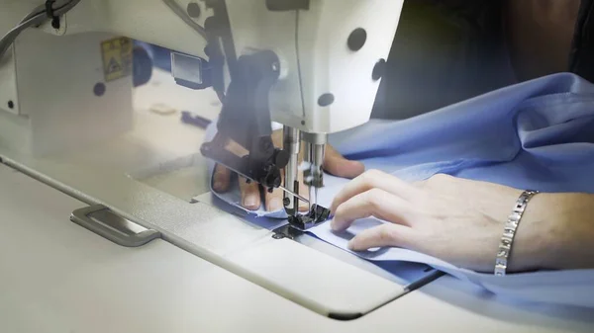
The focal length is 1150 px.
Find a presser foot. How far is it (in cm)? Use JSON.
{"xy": [310, 217], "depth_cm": 87.6}
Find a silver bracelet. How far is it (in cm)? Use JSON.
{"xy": [511, 232], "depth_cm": 79.1}
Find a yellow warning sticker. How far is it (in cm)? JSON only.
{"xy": [117, 58], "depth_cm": 103.8}
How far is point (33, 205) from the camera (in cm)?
92.0
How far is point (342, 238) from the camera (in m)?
0.861
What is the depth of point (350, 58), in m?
0.787
